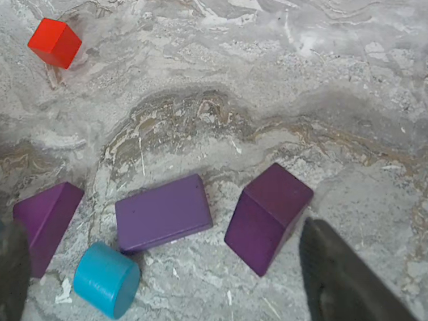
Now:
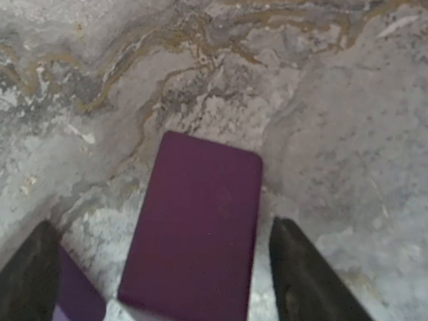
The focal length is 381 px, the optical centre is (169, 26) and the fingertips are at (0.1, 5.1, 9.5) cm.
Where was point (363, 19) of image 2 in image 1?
[377, 158]
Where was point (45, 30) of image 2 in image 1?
[239, 100]
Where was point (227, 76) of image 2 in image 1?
[311, 153]
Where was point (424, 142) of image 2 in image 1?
[389, 220]
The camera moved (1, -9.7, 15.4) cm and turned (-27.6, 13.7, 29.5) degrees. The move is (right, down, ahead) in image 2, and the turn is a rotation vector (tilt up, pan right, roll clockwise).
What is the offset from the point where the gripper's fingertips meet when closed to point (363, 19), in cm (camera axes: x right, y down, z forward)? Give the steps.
In image 1: (377, 158)
Lens distortion: small, but non-square pixels can throw off triangulation
Depth by eye: about 10.0 cm
Right of the camera = (x - centre x) * depth / focal length = (363 - 169) * 10.0 / 381 = 5.1 cm
Down from the camera = (y - centre y) * depth / focal length = (19 - 26) * 10.0 / 381 = -0.2 cm
From the fingertips = (right, down, depth) - fingertips = (5.1, -0.2, 10.0) - (0.1, 5.1, 9.5) = (5.0, -5.3, 0.5) cm
Is that point where the fingertips would close? no
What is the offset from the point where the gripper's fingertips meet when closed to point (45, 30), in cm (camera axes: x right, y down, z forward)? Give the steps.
In image 1: (239, 100)
Lens distortion: small
Without the rotation = (239, 100) rotated by (27.6, -13.7, -29.5) degrees = (130, -102)
Shift in y = -102 - 30 = -132 px
Pixels from centre = -102 - 26 = -128 px
Depth = (focal length * move down - pixels from centre * move ahead) / shift = (381 * (-9.7) - (-128) * 15.4) / (-132) = (-3695.7 - (-1971.2)) / (-132) = -1724.5 / (-132) = 13.1 cm
Right of the camera = (x - centre x) * depth / focal length = (45 - 169) * 13.1 / 381 = -4.3 cm
Down from the camera = (y - centre y) * depth / focal length = (30 - 26) * 13.1 / 381 = 0.1 cm
From the fingertips = (right, down, depth) - fingertips = (-4.3, 0.1, 13.1) - (0.1, 5.1, 9.5) = (-4.4, -5.0, 3.6) cm
Is that point where the fingertips would close? no
